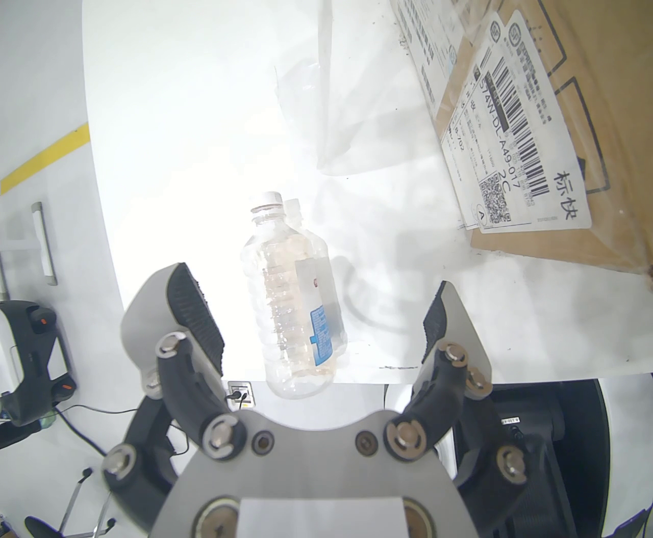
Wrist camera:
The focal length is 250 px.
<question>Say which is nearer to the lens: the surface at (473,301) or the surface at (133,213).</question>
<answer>The surface at (473,301) is closest.</answer>
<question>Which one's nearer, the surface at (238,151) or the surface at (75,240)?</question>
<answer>That would be the surface at (238,151).</answer>
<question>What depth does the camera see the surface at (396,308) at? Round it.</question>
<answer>I'd say 22 cm.</answer>
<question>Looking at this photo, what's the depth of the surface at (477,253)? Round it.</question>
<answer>Somewhere near 19 cm.</answer>
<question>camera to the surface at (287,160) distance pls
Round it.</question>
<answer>The depth is 22 cm.</answer>
